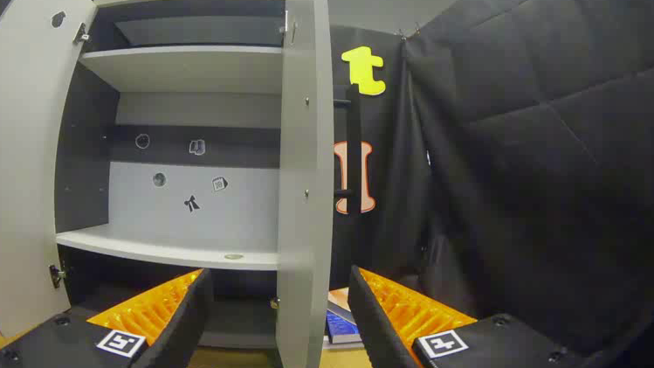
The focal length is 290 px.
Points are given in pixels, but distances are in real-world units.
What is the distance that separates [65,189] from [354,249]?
39.19 inches

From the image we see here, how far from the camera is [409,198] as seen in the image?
3.710 ft

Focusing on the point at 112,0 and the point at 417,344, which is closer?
the point at 417,344

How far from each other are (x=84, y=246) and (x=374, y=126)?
109.7cm

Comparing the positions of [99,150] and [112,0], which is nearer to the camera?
[112,0]

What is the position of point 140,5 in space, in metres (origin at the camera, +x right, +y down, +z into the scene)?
(-0.418, -0.463, 0.409)

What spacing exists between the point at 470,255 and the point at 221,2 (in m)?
1.111

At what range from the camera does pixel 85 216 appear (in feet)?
1.582

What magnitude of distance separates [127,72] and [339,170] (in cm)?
81.1

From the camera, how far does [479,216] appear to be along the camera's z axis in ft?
2.694

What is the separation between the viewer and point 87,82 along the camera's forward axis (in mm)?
423

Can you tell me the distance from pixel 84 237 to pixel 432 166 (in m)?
1.168

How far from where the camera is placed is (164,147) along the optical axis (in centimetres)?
65.0

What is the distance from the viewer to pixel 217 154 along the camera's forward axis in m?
0.692

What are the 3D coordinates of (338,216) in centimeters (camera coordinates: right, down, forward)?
(4.6, 14.2, 107.4)

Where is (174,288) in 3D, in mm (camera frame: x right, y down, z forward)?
(-72, 62, 115)

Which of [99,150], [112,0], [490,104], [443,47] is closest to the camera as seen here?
[112,0]

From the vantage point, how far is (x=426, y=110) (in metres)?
1.092

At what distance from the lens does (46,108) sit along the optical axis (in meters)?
0.298

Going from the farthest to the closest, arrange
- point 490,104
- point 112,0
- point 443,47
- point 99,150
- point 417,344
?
point 443,47
point 490,104
point 99,150
point 112,0
point 417,344

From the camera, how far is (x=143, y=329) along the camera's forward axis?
0.076 metres

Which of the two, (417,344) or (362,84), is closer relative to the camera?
(417,344)

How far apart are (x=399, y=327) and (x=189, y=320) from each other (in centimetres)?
8.8
